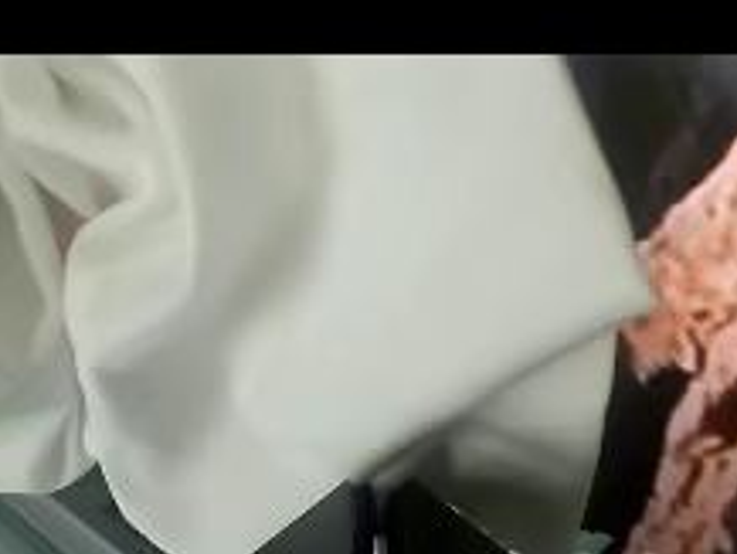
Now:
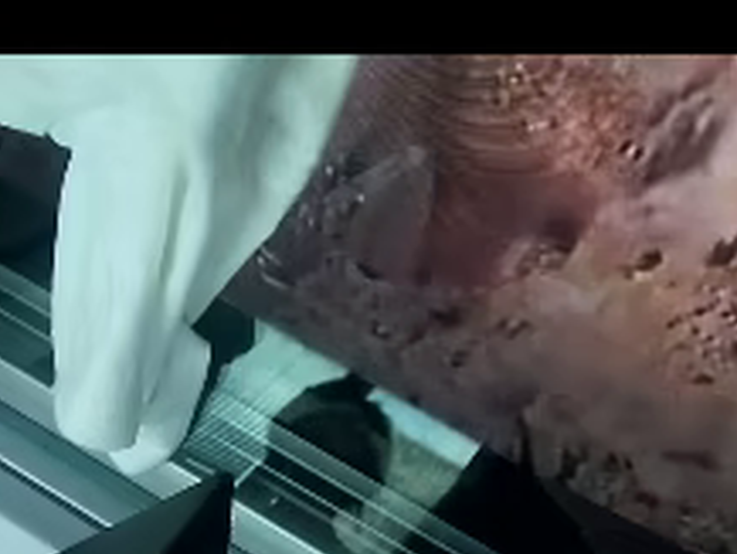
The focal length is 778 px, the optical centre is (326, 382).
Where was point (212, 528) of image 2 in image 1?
on the gripper
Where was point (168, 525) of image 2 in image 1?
on the gripper
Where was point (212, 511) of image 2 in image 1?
on the gripper
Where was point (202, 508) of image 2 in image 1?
on the gripper
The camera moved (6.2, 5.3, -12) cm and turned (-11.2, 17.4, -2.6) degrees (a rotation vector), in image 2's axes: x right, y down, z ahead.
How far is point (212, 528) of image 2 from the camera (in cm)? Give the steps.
In image 1: it moves with the camera, so can't triangulate
Depth by eye ~ 15.8 cm
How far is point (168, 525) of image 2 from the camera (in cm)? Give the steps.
In image 1: it moves with the camera, so can't triangulate
Depth by eye ~ 13.8 cm
